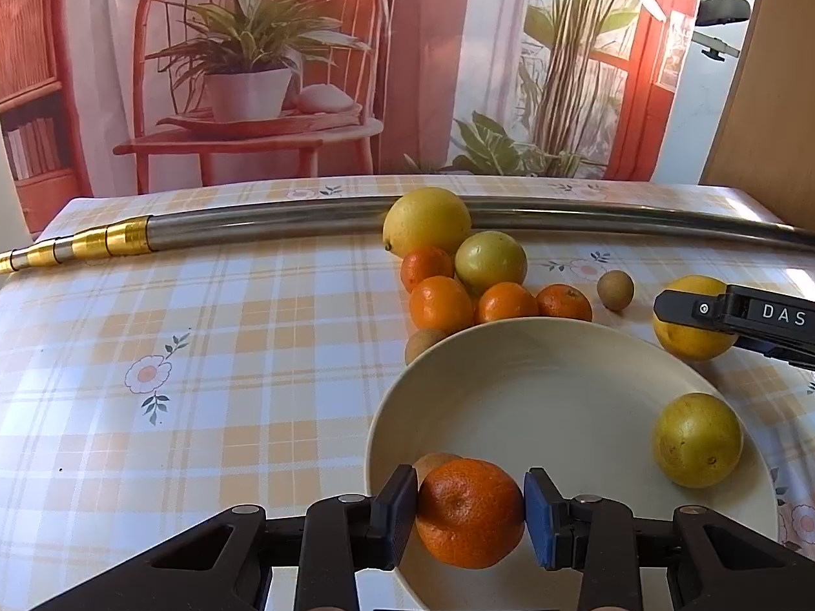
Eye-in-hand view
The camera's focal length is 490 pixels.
(1) how wide would u say the big yellow citrus at (x=425, y=222) is
Solution: ~0.060 m.
(2) Which of the lemon and the long metal pole is at the front, depth-wise?
Solution: The lemon.
(3) For the yellow-green citrus at (x=697, y=440) and the checked tablecloth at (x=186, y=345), whose distance to the camera is larger?
Solution: The checked tablecloth.
(4) Which sits further from the lens, the orange mandarin or the cream bowl?
Solution: The cream bowl.
